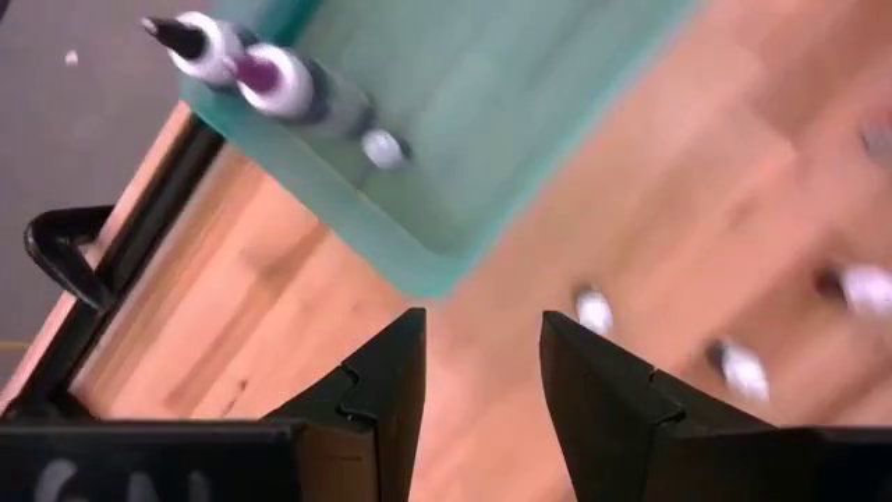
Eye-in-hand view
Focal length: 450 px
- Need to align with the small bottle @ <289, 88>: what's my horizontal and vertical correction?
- Needs 8.0cm to the left and 5.7cm up to point at the small bottle @ <289, 88>.
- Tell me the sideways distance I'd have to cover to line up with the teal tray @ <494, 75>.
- Should be 1.6cm to the right.
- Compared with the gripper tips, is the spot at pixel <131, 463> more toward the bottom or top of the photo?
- The spot at pixel <131, 463> is nearer the bottom of the photo than the gripper tips.
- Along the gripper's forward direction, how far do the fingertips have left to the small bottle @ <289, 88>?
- About 11.3cm along the axis.
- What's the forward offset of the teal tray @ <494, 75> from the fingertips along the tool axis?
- 19.7cm more.
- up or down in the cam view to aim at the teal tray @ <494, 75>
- The answer is up.
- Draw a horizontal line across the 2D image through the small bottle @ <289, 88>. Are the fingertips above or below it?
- The fingertips appear below the small bottle @ <289, 88> in the 2D image.
